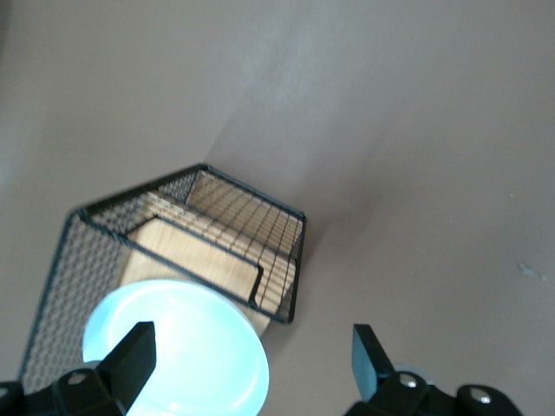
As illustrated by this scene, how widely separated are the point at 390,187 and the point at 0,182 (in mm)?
557

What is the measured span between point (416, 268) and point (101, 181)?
456 millimetres

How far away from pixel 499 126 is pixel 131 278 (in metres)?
0.443

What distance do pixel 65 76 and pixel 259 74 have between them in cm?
25.9

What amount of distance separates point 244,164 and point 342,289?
222mm

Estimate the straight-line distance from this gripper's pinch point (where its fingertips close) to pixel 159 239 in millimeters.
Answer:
175

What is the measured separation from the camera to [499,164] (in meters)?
0.408

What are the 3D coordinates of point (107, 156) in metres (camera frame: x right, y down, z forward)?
(-0.237, -0.073, 0.461)

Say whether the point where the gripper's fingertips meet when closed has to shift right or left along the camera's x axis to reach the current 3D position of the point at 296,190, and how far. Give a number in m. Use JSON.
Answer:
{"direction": "right", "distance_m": 0.033}

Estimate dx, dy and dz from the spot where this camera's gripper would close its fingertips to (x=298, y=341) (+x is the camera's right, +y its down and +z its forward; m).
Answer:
(0.040, 0.142, 0.344)

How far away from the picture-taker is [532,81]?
38.1 cm

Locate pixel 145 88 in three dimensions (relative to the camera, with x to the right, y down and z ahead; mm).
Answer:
(-173, -156, 430)

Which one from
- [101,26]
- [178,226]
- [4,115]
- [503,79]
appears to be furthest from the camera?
[4,115]

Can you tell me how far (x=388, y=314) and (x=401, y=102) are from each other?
0.949 feet

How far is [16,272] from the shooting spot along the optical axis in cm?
53.0

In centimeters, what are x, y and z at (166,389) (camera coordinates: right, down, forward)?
(-11.6, 18.5, 34.1)

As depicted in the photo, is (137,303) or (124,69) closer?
(137,303)

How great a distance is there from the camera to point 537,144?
39.8cm

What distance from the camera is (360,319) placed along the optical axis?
1.594ft

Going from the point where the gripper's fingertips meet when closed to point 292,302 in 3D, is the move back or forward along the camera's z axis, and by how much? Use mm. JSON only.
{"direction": "forward", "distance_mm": 74}

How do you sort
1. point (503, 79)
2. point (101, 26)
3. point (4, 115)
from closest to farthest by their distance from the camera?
point (503, 79) → point (101, 26) → point (4, 115)

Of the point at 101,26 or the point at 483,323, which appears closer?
the point at 101,26

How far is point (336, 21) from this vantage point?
0.385 m

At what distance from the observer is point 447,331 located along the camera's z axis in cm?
47.6

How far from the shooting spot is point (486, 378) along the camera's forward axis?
0.490 metres

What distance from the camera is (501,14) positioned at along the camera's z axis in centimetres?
36.6

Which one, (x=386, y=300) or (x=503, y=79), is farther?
(x=386, y=300)
